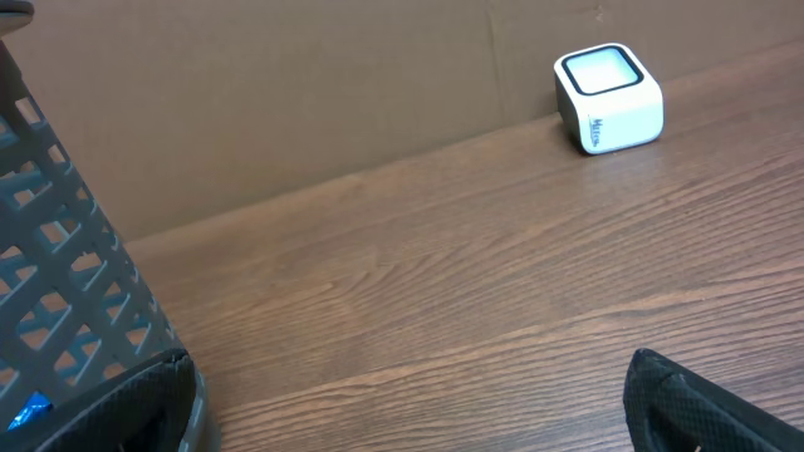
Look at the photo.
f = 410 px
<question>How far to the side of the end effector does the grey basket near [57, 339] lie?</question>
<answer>Left by 0.147 metres</answer>
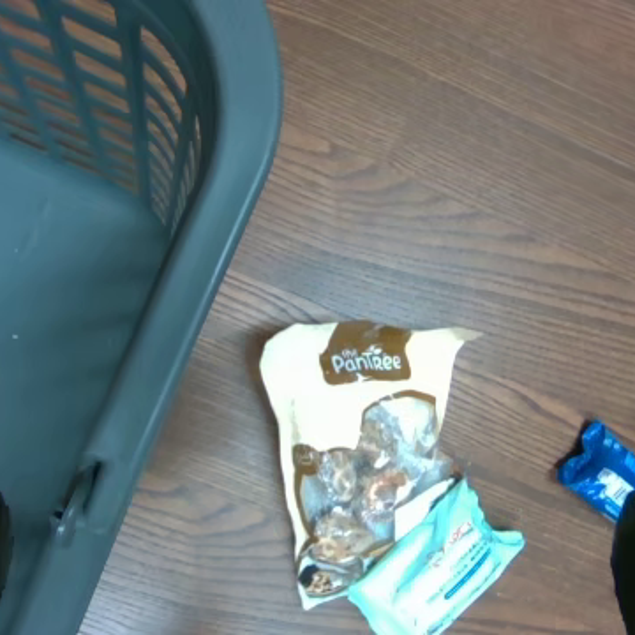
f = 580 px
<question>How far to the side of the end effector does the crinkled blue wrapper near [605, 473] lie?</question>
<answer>Right by 0.239 metres</answer>
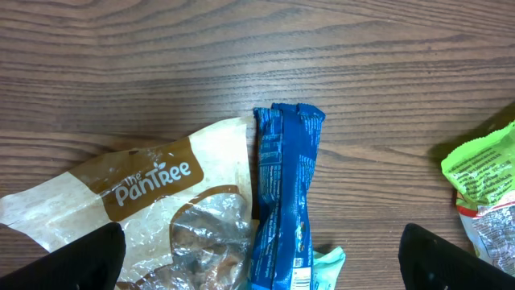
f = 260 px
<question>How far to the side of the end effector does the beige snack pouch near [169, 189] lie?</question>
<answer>Left by 0.063 metres</answer>
